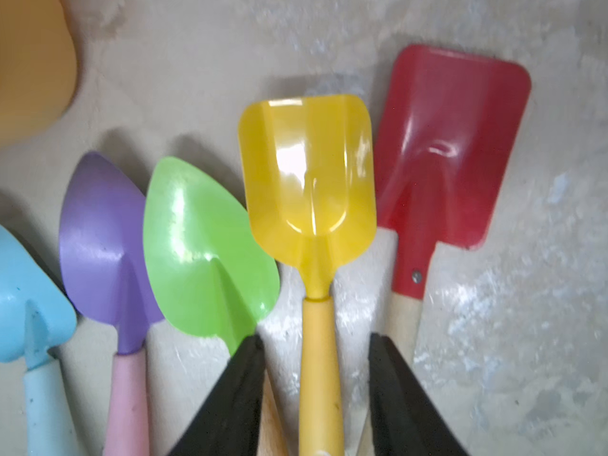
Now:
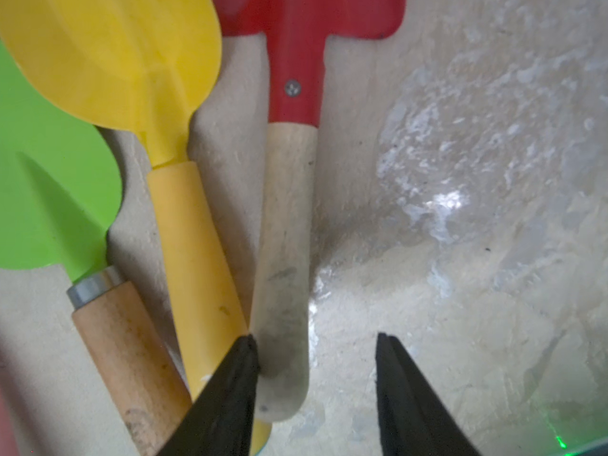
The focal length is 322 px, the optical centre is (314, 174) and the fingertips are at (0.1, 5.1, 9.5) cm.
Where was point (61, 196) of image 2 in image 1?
[235, 294]
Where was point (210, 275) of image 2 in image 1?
[332, 381]
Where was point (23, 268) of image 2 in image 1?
[196, 334]
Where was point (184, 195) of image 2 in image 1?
[325, 322]
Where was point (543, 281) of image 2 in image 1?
[554, 436]
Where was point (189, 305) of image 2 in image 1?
[317, 398]
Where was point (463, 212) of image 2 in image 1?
[503, 372]
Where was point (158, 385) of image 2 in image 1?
[277, 447]
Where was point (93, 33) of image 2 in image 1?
[295, 212]
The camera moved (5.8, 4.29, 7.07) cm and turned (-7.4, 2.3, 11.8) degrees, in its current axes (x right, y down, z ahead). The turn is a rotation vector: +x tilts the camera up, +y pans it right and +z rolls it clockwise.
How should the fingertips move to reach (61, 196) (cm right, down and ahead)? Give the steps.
In image 1: (235, 294)
Lens distortion: small
Without the rotation = (235, 294) rotated by (7.4, -2.3, -11.8) degrees = (246, 264)
Disparity in x = 246 - 61 = 185 px
Pixels from centre = 246 - 314 = -68 px
Depth = (focal length · move right - pixels from centre · move ahead) / disparity = (322 · 5.8 - (-68) · 7.07) / 185 = (1867.6 - (-480.76)) / 185 = 2348.36 / 185 = 12.7 cm
Right of the camera = (x - centre x) · depth / focal length = (61 - 314) · 12.7 / 322 = -10.0 cm
Down from the camera = (y - centre y) · depth / focal length = (196 - 174) · 12.7 / 322 = 0.9 cm
From the fingertips = (right, down, depth) - fingertips = (-10.0, 0.9, 12.7) - (0.1, 5.1, 9.5) = (-10.1, -4.2, 3.2) cm
Between the fingers? no
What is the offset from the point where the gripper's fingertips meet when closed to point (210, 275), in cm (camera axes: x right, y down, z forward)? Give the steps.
In image 1: (332, 381)
Lens distortion: small
Without the rotation = (332, 381) rotated by (7.4, -2.3, -11.8) degrees = (353, 320)
Disparity in x = 353 - 210 = 143 px
Pixels from centre = 353 - 314 = 39 px
Depth = (focal length · move right - pixels from centre · move ahead) / disparity = (322 · 5.8 - 39 · 7.07) / 143 = (1867.6 - 275.73) / 143 = 1591.87 / 143 = 11.1 cm
Right of the camera ≈ -3.6 cm
Down from the camera ≈ 3.2 cm
From the fingertips = (right, down, depth) - fingertips = (-3.6, 3.2, 11.1) - (0.1, 5.1, 9.5) = (-3.7, -1.9, 1.6) cm
Between the fingers? no
